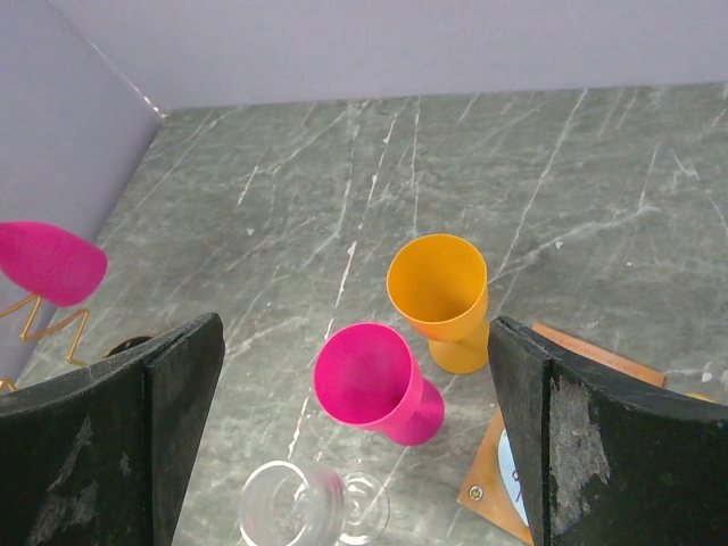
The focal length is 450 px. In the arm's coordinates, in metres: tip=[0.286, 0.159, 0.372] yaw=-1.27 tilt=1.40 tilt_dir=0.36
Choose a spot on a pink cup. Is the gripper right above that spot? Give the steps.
Pink cup: at (370, 380)
Where the gripper would land: (481, 452)
Gap right in the picture ≈ -0.088 m
Gap up in the picture ≈ 0.057 m
Picture right, in the arm's axes = (cos(yaw), sin(yaw)) = (cos(-1.27), sin(-1.27)) = (0.296, -0.955)
Picture up, in the arm's axes = (-sin(yaw), cos(yaw)) = (0.955, 0.296)
Move = gap right · picture right + gap up · picture up = -0.088 · (0.296, -0.955) + 0.057 · (0.955, 0.296) = (0.028, 0.101) m
Goal = tip + move = (0.286, 0.159) + (0.028, 0.101) = (0.314, 0.260) m
Length of the move = √(0.028² + 0.101²) = 0.105 m
Lined up (within 0.02 m)? 0.105 ≥ 0.02, so no
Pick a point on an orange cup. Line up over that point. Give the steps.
Orange cup: at (438, 297)
Where the gripper would land: (481, 452)
Gap right in the picture ≈ -0.019 m
Gap up in the picture ≈ 0.136 m
Picture right, in the arm's axes = (cos(yaw), sin(yaw)) = (cos(-1.27), sin(-1.27)) = (0.296, -0.955)
Picture up, in the arm's axes = (-sin(yaw), cos(yaw)) = (0.955, 0.296)
Move = gap right · picture right + gap up · picture up = -0.019 · (0.296, -0.955) + 0.136 · (0.955, 0.296) = (0.124, 0.058) m
Goal = tip + move = (0.286, 0.159) + (0.124, 0.058) = (0.410, 0.217) m
Length of the move = √(0.124² + 0.058²) = 0.137 m
Lined up already (within 0.02 m)? 0.137 ≥ 0.02, so no
